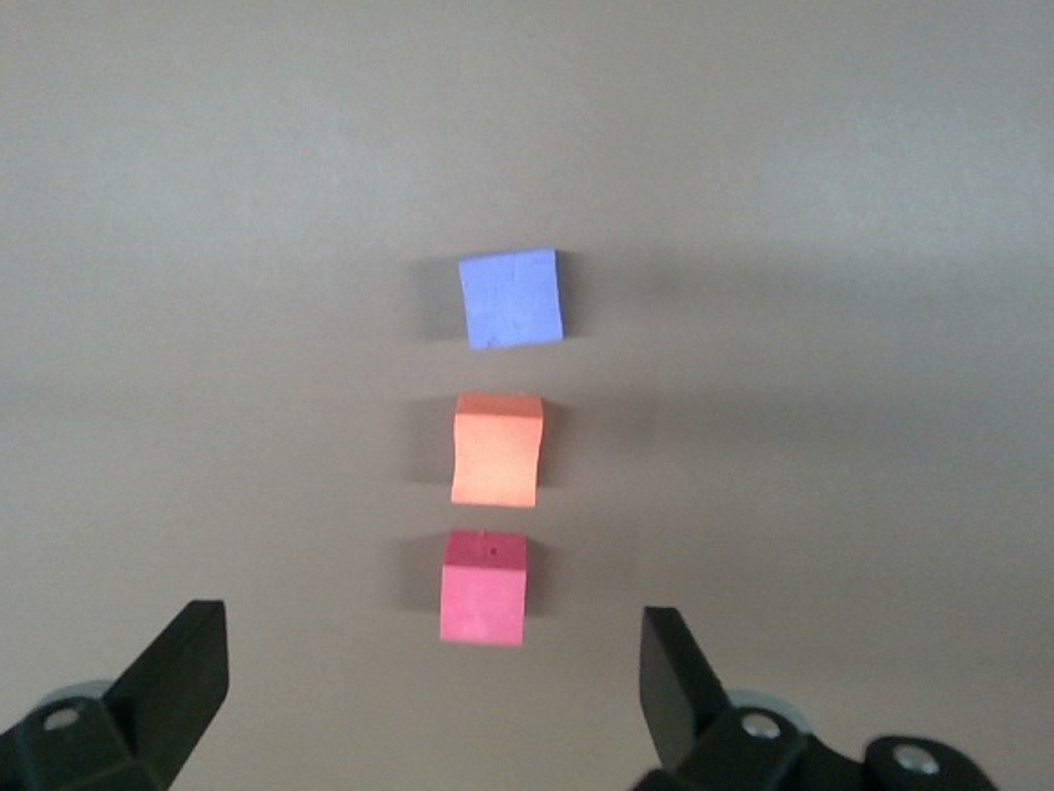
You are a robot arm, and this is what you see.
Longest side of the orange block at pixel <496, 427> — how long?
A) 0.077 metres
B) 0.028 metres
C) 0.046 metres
A)
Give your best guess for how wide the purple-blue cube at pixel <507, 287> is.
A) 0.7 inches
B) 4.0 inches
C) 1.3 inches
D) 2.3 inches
D)
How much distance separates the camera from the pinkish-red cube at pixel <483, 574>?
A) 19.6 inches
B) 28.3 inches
A)
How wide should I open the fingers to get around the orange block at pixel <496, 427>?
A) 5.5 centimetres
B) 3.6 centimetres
A)
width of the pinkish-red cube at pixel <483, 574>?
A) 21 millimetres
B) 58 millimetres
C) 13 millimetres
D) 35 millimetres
B)
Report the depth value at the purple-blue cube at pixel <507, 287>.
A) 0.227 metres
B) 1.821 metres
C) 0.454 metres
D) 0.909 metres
C)
